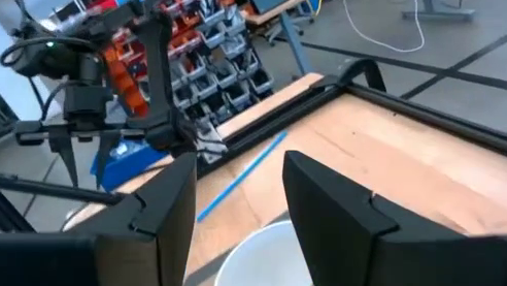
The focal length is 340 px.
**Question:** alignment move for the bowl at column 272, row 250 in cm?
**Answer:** 6.6 cm to the right, then 23.6 cm down

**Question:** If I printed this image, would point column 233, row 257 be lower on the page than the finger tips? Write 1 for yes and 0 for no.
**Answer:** 1

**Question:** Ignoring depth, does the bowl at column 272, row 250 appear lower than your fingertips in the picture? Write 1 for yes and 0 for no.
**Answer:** 1

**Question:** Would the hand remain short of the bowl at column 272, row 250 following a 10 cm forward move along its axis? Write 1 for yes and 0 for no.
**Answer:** 1

